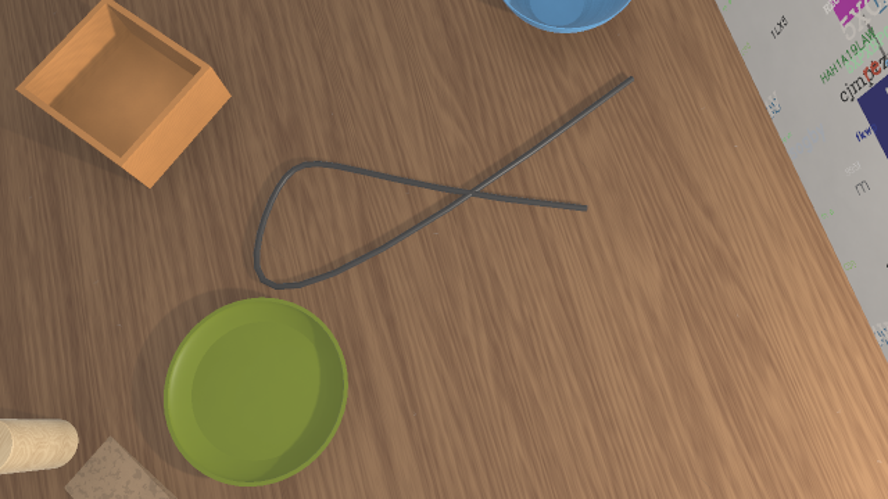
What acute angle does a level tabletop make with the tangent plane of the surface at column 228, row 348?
0°

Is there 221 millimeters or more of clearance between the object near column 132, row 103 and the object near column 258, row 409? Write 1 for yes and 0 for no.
0

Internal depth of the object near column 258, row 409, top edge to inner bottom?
9 millimeters

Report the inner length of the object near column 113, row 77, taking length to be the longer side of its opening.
102 millimeters

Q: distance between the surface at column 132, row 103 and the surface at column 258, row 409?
277 millimeters

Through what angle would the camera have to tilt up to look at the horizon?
75°

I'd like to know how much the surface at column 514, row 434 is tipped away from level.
0°

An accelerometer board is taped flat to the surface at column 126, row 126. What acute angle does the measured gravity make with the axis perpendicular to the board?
0°

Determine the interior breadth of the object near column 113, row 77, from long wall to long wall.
92 millimeters

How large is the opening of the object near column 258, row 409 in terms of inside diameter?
128 millimeters

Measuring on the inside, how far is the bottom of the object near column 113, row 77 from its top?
41 millimeters

